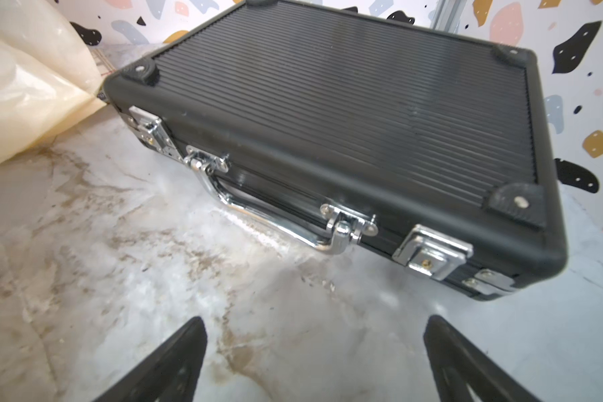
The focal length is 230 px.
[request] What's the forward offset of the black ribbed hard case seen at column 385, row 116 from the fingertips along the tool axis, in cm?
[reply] 8.7
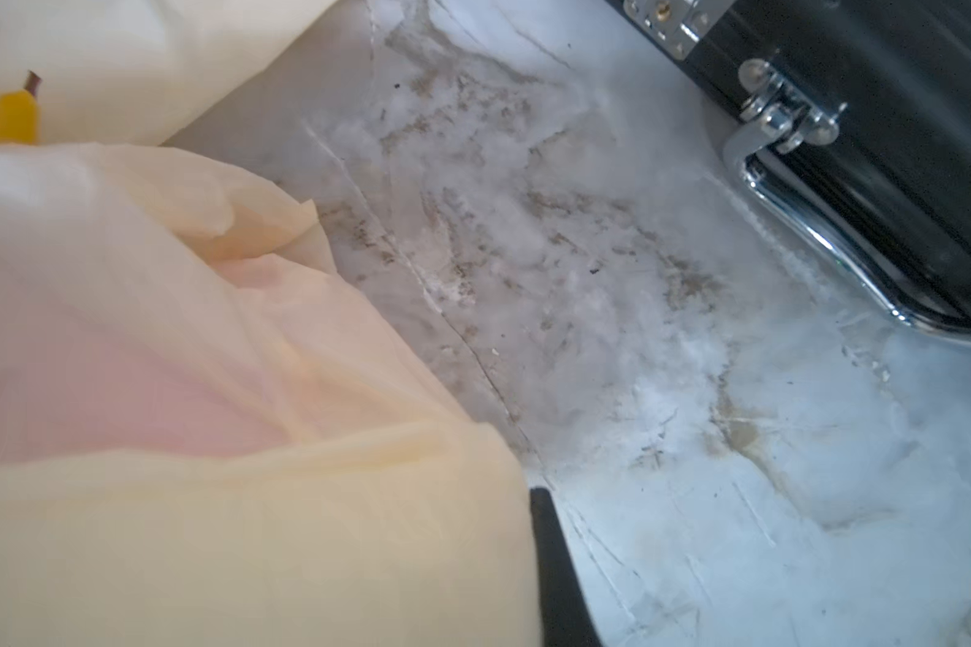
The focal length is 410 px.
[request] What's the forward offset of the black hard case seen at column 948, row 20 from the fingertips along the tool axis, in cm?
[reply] 5.4
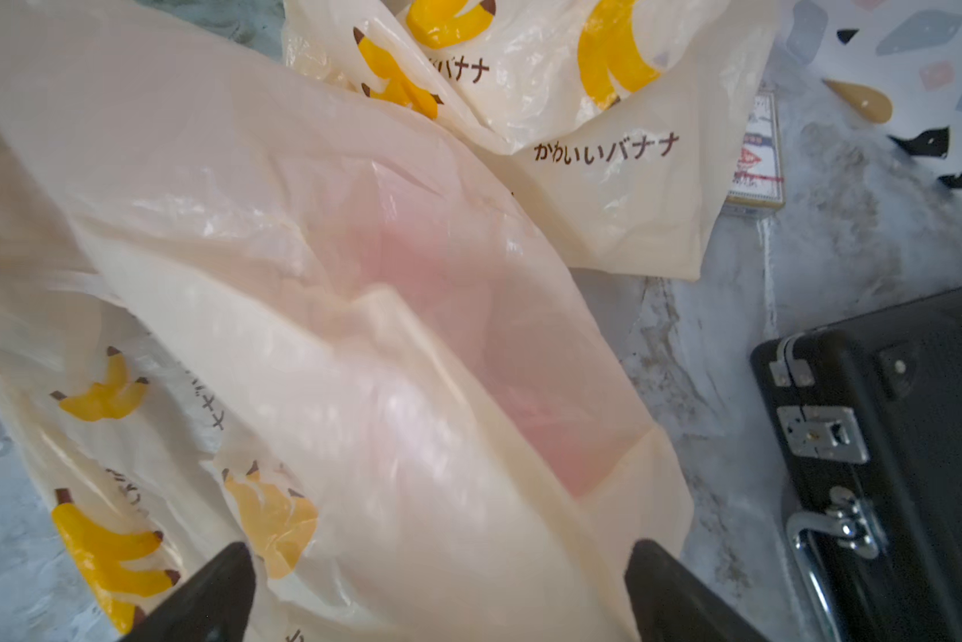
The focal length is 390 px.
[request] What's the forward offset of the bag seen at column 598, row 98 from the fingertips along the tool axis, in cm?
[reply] 13.0
